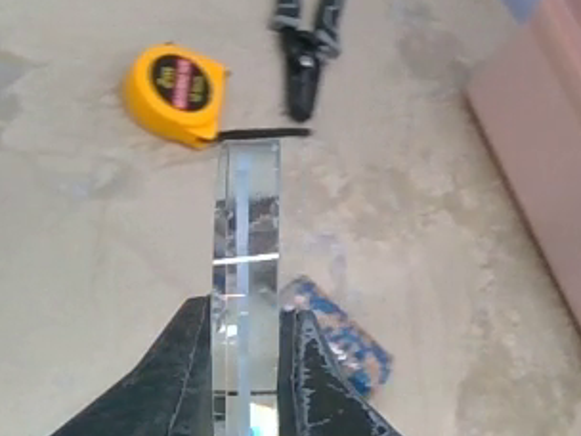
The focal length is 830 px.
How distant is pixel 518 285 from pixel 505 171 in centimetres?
9.4

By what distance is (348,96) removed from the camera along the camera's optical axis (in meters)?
0.587

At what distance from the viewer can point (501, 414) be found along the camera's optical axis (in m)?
0.528

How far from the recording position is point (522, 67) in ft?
1.968

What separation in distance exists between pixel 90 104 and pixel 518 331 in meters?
0.324

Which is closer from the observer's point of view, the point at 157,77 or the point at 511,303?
the point at 157,77

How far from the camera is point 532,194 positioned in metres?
0.612

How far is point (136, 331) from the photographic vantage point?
0.418 metres

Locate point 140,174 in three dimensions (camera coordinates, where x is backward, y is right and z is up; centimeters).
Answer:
(-46.3, -8.4, 2.4)

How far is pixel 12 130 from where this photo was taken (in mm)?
431

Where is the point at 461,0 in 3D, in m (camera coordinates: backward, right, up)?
(-0.730, 0.153, 0.194)

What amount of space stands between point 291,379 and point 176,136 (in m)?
0.385

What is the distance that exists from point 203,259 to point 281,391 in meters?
0.361

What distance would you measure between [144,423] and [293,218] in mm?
419

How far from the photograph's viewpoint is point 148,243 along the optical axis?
445mm

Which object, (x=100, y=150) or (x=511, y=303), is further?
(x=511, y=303)

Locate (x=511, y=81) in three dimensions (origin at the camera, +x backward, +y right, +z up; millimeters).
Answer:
(-611, 165, 102)

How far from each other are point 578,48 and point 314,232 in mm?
226

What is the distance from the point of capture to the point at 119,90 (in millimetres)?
480

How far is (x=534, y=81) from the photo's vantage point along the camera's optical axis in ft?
1.944
